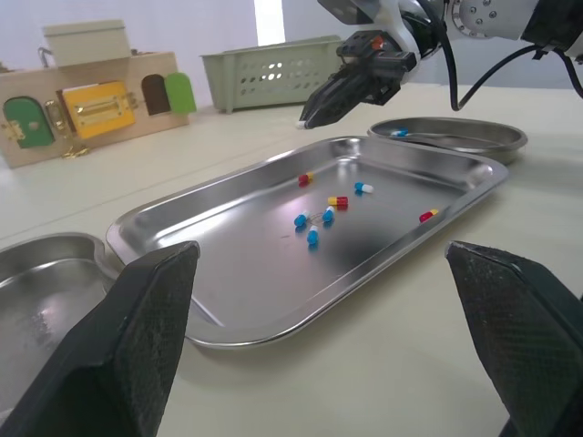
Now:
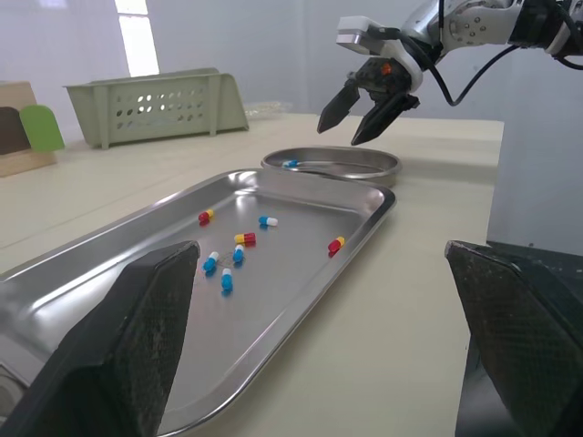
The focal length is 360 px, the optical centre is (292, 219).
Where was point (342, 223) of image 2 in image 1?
[441, 196]
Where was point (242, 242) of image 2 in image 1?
[334, 204]
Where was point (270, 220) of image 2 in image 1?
[365, 187]
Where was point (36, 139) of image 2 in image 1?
[175, 103]
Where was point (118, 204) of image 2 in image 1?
[233, 161]
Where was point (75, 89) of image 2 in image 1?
[208, 58]
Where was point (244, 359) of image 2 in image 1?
[311, 301]
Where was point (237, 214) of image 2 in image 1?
[337, 179]
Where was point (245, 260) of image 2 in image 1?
[334, 221]
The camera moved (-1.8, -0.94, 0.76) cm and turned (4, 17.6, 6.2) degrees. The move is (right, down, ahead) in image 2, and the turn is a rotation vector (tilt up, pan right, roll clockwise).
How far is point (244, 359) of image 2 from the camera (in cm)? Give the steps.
Same point in image 1: (311, 301)
Lens distortion: small
With the camera's turn undone = (311, 301) rotated by (-4, -17.6, -6.2) degrees = (209, 334)
Parallax in x = 209 - 244 = -35 px
Pixels from centre = 209 - 292 = -83 px
Depth = (focal length * move right - pixels from centre * move ahead) / parallax = (360 * (-1.8) - (-83) * 0.76) / (-35) = (-648 - (-63.08)) / (-35) = -584.92 / (-35) = 16.7 cm
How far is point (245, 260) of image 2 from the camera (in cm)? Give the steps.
Same point in image 1: (334, 221)
Lens distortion: small
With the camera's turn undone = (334, 221) rotated by (-4, -17.6, -6.2) degrees = (224, 248)
Parallax in x = 224 - 245 = -21 px
Pixels from centre = 224 - 292 = -68 px
Depth = (focal length * move right - pixels from centre * move ahead) / parallax = (360 * (-1.8) - (-68) * 0.76) / (-21) = (-648 - (-51.68)) / (-21) = -596.32 / (-21) = 28.4 cm
